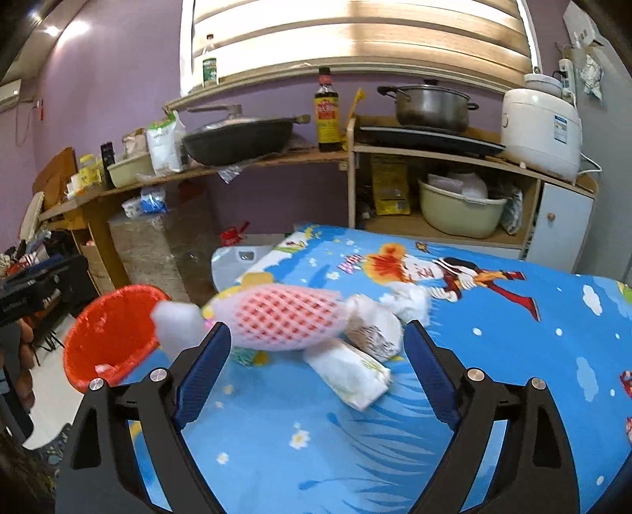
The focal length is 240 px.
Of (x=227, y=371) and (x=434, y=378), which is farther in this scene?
(x=227, y=371)

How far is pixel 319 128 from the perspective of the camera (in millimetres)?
589

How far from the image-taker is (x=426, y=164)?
65.4 cm

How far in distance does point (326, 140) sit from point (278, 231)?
1.510ft

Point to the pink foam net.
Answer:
(284, 318)

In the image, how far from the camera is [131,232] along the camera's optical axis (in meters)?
0.717

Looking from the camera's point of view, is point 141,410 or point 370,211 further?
point 370,211

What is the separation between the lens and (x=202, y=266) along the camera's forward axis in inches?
35.02

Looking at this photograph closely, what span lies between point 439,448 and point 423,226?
0.554m

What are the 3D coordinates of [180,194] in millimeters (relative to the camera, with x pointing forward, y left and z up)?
(802, 524, 254)

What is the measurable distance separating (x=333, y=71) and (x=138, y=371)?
0.891 meters

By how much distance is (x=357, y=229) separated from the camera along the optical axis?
58.9 centimetres

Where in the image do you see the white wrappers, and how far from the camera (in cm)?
(352, 376), 20.0 cm

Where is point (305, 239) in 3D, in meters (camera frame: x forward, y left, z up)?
(0.522, 0.028, 0.046)

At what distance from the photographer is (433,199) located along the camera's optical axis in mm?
536

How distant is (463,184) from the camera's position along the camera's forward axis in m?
0.503

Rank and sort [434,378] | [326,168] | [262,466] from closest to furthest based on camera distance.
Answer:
[434,378]
[262,466]
[326,168]

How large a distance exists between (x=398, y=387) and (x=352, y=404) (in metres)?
0.058

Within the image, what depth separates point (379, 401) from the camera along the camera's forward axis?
210 mm
